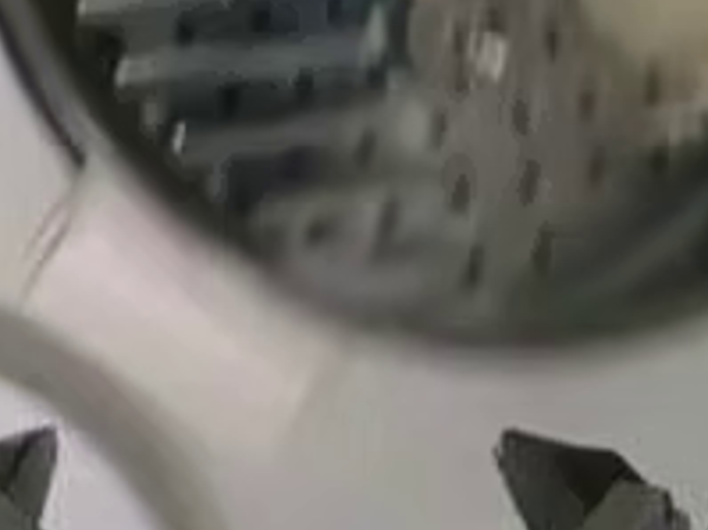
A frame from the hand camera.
**Question:** Roughly how far is the spot at (706, 69) from the spot at (343, 55) in the actual scene?
**Answer:** 11.9 centimetres.

**Question:** Roughly how far is the spot at (108, 282) from the spot at (76, 8) in the actual scene?
**Answer:** 9.4 centimetres.

**Question:** Roughly how far is the spot at (375, 325) from the spot at (193, 521) in the actual scene?
**Answer:** 22.8 centimetres.

**Question:** From the camera's point of view, is the spot at (343, 55) or the spot at (108, 282) farther away?
**Answer:** The spot at (343, 55).

**Question:** What's the z-distance of the spot at (236, 12) from the camera?
**Answer:** 36.1 centimetres.

